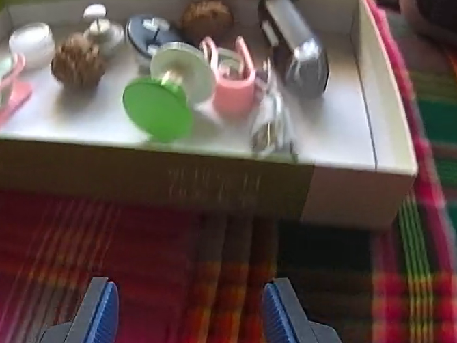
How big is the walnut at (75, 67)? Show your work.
True size ~ 2.7 cm
Edge pixels: (61, 83), (96, 44)
Size in pixels = sqrt((96 - 61)**2 + (83 - 44)**2) = 52 px
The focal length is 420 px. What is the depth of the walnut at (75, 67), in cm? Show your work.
Depth = focal length * true size / size in pixels = 420 * 2.7 / 52 = 21.8 cm
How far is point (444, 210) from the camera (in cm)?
15.6
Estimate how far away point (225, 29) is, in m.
0.23
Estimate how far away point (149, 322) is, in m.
0.14
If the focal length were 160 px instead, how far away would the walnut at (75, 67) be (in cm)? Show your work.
Depth = focal length * true size / size in pixels = 160 * 2.7 / 52 = 8.3 cm
